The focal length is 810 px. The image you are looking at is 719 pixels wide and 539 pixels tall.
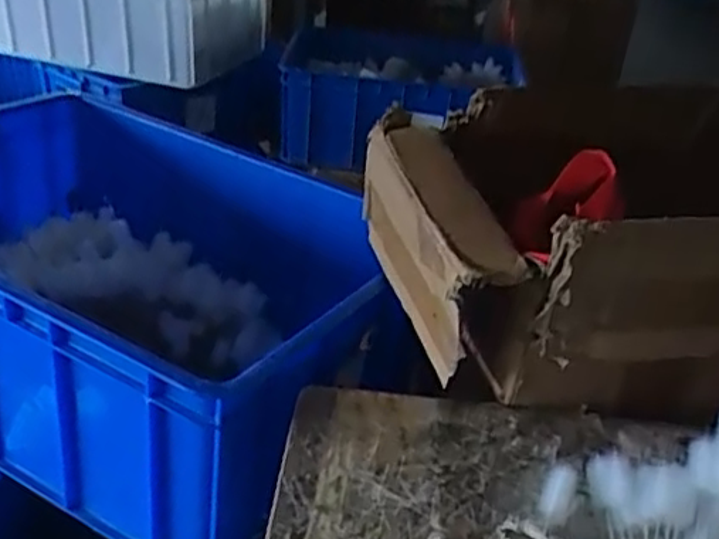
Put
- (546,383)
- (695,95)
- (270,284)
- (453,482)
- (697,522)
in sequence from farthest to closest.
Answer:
(270,284) > (695,95) > (546,383) > (453,482) > (697,522)

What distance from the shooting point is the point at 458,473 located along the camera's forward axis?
58.6 cm

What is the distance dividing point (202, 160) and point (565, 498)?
0.674m

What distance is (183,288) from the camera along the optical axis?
1.019m

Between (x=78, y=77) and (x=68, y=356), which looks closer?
(x=68, y=356)

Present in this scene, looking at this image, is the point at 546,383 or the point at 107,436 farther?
the point at 107,436

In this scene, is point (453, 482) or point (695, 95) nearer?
point (453, 482)

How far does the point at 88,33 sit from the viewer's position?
194.0 cm

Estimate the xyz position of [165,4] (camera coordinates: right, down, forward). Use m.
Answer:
(-0.439, -0.597, 1.855)

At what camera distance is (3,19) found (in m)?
1.994

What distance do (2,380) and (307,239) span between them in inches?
15.36

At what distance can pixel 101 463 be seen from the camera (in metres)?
0.731

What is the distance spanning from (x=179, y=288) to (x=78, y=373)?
33.4 cm

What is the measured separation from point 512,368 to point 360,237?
349mm

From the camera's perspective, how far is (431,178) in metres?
0.670

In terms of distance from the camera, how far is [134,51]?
1.899 meters

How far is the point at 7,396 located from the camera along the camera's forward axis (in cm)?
77.7

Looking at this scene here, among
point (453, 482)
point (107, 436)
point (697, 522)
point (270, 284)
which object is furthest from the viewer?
point (270, 284)

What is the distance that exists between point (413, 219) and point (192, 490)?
0.294 meters

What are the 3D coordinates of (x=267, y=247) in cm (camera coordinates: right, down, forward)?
(-11.8, -2.7, 103.4)

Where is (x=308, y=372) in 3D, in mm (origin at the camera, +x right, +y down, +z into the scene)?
(-43, 88, 682)

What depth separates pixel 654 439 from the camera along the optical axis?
0.644 meters

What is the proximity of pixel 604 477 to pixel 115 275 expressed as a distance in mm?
598
